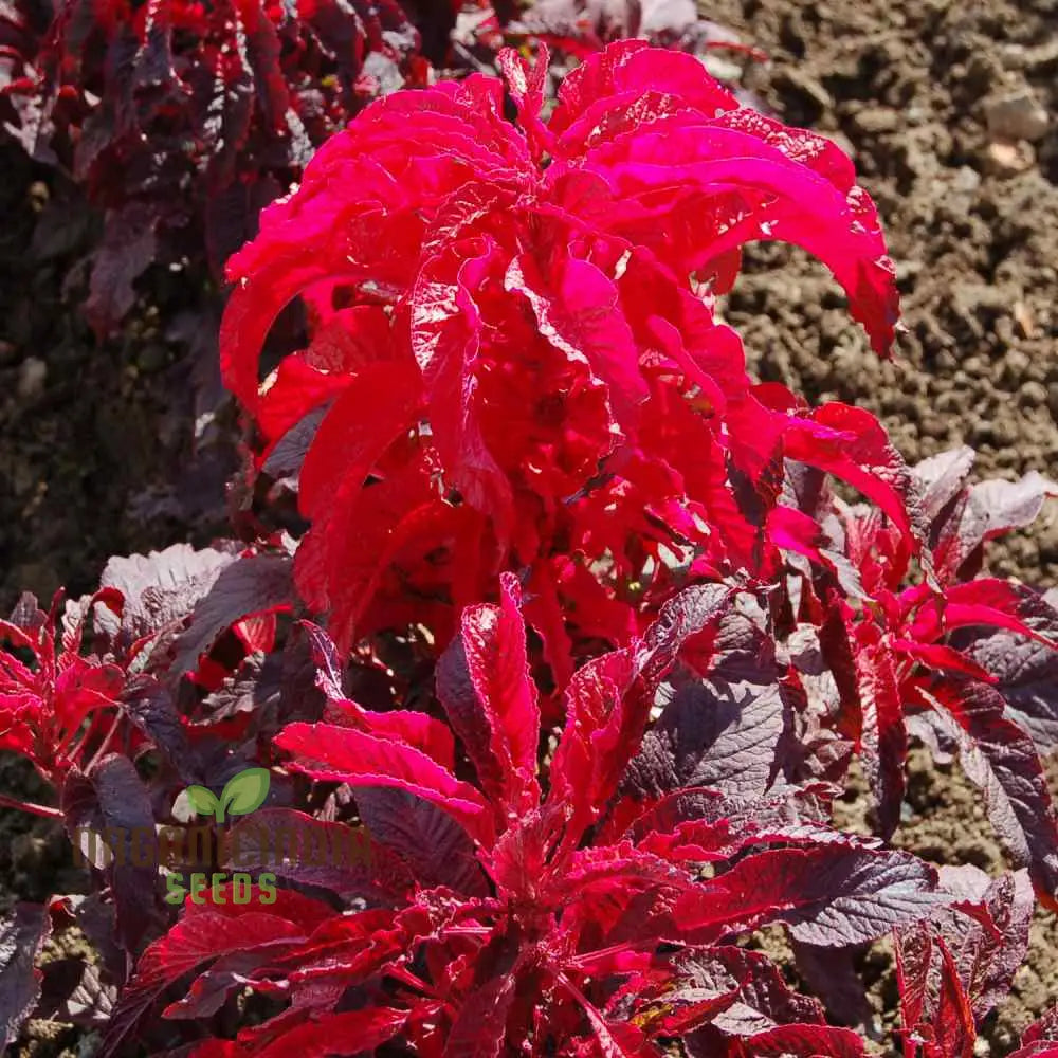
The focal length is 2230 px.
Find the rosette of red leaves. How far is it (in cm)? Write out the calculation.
Pixel: (549, 348)
Opposite edges: (269, 470), (872, 205)
Span in pixels = sqrt((872 - 269)**2 + (470 - 205)**2) = 659 px
Real span ~ 35.2 cm
Distance = focal length * real span / span in pixels = 2230 * 35.2 / 659 = 119.1 cm
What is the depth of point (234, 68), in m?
1.70
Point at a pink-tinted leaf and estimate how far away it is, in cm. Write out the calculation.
Pixel: (494, 698)
Opposite edges: (505, 573), (509, 810)
Span in pixels = sqrt((509 - 505)**2 + (810 - 573)**2) = 237 px
Real span ~ 12.2 cm
Distance = focal length * real span / span in pixels = 2230 * 12.2 / 237 = 114.8 cm
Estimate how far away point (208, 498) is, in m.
1.77
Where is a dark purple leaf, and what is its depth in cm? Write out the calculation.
Pixel: (117, 840)
Opposite edges: (98, 764), (145, 940)
Span in pixels = sqrt((145 - 98)**2 + (940 - 764)**2) = 182 px
Real span ~ 10.3 cm
Distance = focal length * real span / span in pixels = 2230 * 10.3 / 182 = 126.2 cm
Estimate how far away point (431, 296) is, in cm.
110.0
